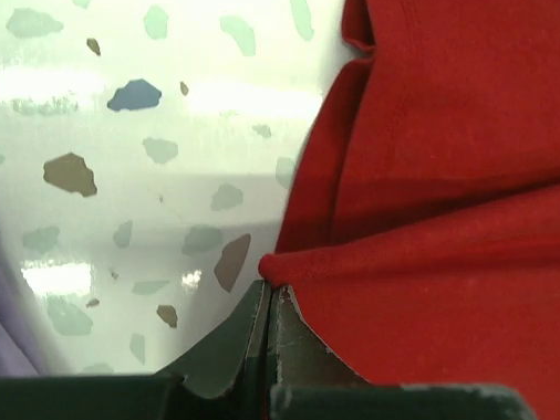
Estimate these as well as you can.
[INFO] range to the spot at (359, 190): 7.6 in
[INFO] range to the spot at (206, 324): 7.7 in
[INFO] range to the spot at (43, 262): 6.7 in
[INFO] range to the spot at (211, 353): 3.3 in
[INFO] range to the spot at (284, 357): 3.2 in
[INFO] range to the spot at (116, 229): 6.9 in
